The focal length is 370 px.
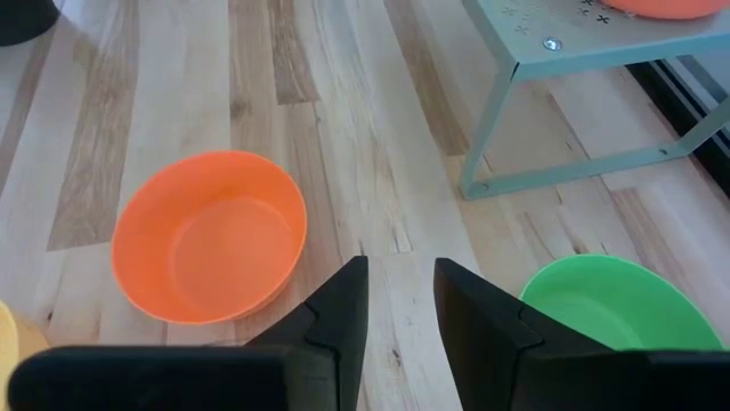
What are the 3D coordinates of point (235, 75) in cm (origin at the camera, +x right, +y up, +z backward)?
(-12.8, 12.9, -35.6)

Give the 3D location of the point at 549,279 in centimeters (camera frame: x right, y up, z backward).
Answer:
(11.0, -4.3, -22.3)

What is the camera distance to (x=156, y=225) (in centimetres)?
25.2

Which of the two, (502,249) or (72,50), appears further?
(72,50)

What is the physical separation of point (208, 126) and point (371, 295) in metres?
0.208

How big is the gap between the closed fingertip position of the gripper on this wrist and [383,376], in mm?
146

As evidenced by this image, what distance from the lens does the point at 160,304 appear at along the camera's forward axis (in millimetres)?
225

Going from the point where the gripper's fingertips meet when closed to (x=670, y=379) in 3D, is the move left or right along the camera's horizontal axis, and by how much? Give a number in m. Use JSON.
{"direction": "right", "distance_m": 0.019}

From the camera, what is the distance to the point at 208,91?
34.5 centimetres

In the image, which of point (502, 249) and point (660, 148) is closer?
point (502, 249)

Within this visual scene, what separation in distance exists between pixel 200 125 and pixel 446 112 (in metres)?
0.221

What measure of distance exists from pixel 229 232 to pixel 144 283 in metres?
0.064

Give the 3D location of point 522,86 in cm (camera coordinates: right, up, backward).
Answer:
(15.0, 11.8, -35.5)

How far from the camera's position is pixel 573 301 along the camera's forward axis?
0.787 feet

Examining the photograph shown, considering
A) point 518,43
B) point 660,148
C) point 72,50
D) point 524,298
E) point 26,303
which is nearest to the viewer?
point 518,43

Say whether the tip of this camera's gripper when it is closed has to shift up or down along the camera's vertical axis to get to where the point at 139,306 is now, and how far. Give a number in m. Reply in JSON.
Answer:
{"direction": "down", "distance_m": 0.037}

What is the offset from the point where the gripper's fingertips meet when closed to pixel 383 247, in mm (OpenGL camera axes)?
(1, -10, -162)

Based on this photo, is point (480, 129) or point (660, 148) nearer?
point (480, 129)

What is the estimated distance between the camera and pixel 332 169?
0.999 feet

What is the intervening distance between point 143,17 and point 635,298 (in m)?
0.512

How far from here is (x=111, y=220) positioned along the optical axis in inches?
10.91

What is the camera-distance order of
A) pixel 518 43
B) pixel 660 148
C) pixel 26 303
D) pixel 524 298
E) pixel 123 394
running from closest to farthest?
1. pixel 123 394
2. pixel 518 43
3. pixel 524 298
4. pixel 26 303
5. pixel 660 148

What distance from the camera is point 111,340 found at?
0.235m

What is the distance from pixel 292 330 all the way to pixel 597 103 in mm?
383

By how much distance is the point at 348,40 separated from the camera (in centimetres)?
38.4

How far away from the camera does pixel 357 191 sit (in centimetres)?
29.5

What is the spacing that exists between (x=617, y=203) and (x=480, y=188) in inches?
4.32
